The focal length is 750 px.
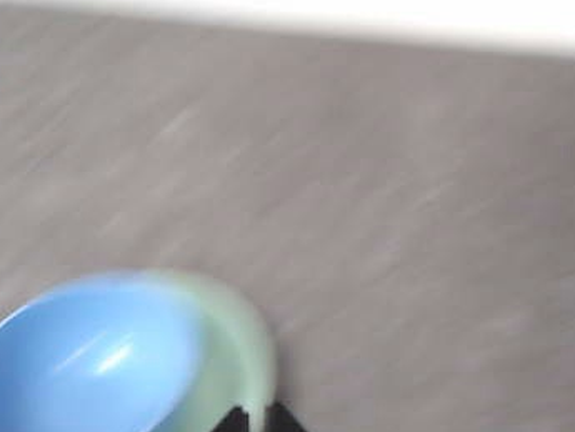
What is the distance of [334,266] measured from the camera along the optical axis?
539 millimetres

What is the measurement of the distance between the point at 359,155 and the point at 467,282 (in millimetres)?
170

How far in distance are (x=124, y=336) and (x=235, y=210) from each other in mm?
159

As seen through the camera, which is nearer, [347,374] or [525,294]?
[347,374]

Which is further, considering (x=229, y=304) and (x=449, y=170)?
(x=449, y=170)

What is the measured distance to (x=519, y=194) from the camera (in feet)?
1.905

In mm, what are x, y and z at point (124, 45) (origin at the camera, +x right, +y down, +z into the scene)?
(-181, -188, 833)

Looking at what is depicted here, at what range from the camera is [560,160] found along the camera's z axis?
0.606 meters

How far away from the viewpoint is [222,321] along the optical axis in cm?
47.9

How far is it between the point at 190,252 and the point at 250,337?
0.419 ft

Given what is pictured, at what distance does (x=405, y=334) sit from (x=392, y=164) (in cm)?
18.4

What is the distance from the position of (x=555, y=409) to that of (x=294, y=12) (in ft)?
1.721

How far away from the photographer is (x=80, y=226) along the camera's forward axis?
0.604 meters

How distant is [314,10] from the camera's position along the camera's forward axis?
31.60 inches

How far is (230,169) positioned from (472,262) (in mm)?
223

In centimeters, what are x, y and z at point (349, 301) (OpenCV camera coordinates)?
(4.2, 5.8, 51.1)

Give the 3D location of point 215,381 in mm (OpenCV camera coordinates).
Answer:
(-45, 105, 470)

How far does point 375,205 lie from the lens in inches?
23.09

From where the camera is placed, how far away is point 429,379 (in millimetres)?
455

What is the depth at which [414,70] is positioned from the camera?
729 millimetres

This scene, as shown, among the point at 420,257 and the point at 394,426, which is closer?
the point at 394,426

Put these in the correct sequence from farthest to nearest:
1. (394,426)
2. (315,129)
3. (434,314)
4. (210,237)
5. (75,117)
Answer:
(75,117) → (315,129) → (210,237) → (434,314) → (394,426)

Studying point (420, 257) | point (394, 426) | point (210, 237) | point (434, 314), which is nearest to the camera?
point (394, 426)
